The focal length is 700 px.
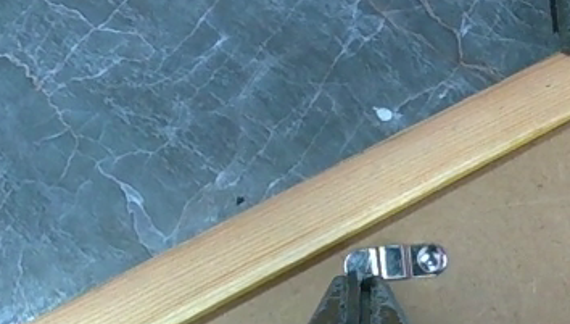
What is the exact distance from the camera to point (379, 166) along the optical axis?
15.3cm

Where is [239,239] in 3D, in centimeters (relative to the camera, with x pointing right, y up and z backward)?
(-0.9, -1.6, -14.8)

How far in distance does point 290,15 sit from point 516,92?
0.203ft

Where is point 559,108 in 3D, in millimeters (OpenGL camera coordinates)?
(64, 12, -157)

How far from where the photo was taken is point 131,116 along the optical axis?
0.176 metres

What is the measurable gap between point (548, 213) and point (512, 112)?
0.026 metres

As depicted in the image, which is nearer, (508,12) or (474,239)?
(474,239)

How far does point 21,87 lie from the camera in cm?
17.8

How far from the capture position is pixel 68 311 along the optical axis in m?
0.144

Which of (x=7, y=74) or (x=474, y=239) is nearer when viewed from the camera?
(x=474, y=239)

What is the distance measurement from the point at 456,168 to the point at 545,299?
0.037m

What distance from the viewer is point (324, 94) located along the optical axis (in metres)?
0.178

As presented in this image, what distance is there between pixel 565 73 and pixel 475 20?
34 mm

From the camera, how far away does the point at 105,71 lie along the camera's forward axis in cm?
18.0

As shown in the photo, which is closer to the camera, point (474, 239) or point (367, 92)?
point (474, 239)

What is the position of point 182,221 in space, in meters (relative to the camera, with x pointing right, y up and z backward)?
(-0.024, -0.014, -0.169)

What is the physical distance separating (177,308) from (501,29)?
0.111 m

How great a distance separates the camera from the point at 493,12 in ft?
0.609

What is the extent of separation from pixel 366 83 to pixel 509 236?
0.176 feet

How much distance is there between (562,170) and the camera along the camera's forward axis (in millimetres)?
161

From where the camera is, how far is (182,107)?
0.177m
